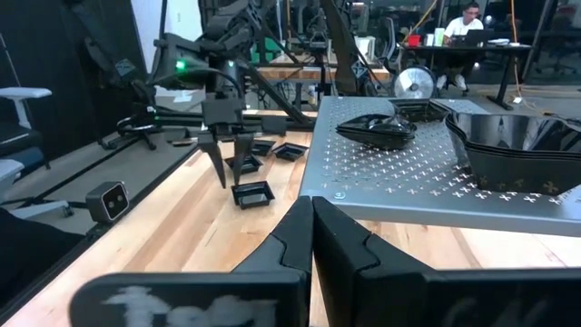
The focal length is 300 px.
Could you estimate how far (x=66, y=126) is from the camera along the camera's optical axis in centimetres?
240.6

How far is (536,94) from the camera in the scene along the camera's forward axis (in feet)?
12.22

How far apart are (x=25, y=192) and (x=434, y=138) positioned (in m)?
2.60

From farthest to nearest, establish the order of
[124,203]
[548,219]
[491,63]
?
[491,63], [124,203], [548,219]

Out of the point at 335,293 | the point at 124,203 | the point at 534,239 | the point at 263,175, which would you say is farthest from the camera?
the point at 263,175

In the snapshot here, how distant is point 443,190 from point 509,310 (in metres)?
0.20

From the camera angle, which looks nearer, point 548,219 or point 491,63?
point 548,219

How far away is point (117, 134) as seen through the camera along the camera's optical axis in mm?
2856

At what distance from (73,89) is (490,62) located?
4.50 metres

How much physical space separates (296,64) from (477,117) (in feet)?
5.24

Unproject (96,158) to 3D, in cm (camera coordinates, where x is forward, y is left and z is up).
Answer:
(247.4, 163.6, 3.8)

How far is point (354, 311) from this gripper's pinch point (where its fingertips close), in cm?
4.7

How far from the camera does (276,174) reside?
56.1 cm

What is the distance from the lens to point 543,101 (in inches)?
140.84

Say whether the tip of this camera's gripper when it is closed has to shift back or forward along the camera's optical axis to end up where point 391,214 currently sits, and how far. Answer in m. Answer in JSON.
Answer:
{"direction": "forward", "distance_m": 0.086}

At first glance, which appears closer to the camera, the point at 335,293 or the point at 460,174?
the point at 335,293

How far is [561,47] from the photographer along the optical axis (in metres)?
3.87

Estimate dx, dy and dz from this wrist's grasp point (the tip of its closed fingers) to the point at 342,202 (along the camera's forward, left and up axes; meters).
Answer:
(0.092, -0.025, -0.008)

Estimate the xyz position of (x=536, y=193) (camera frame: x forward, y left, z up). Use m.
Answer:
(0.201, -0.170, -0.021)

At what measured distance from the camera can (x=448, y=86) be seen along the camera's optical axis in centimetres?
372.4

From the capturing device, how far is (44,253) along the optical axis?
0.70 m

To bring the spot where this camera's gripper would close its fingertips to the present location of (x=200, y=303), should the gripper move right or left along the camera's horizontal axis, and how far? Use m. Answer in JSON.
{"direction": "left", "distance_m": 0.021}

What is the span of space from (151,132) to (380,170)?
2.99m

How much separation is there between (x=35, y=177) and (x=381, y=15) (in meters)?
3.89

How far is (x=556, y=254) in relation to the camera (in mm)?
357

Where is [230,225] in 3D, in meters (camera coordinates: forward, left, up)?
(0.425, 0.087, -0.090)

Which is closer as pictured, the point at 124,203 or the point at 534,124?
the point at 534,124
